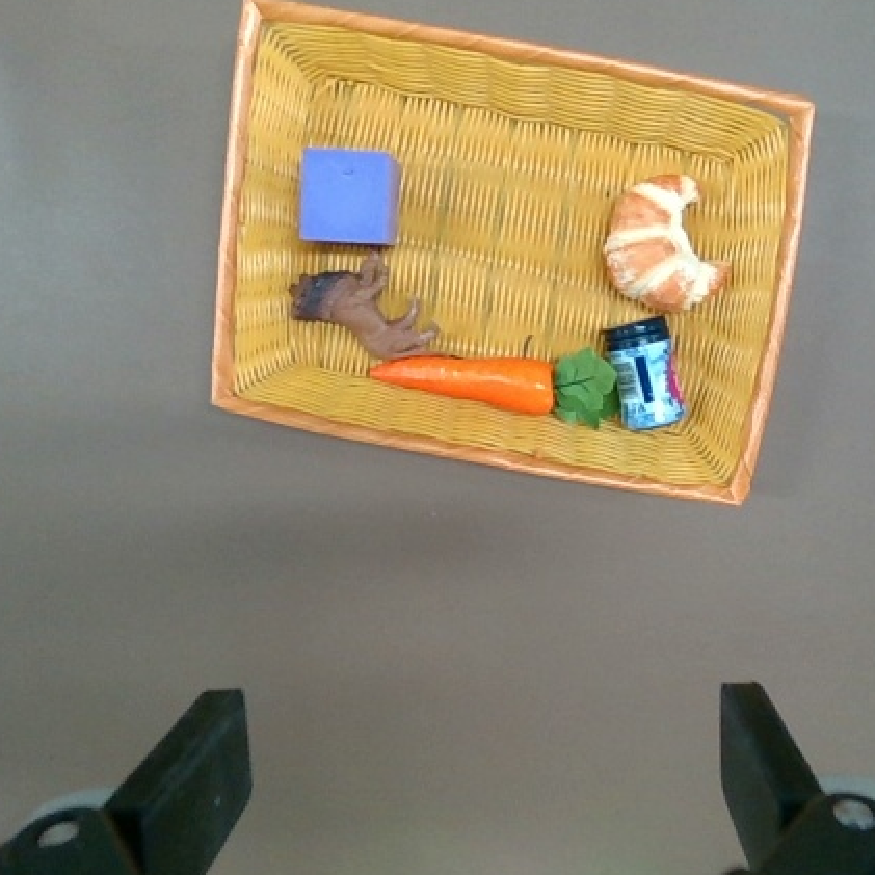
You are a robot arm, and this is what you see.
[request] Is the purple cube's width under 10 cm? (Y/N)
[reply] Y
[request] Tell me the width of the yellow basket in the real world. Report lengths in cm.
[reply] around 39.3 cm
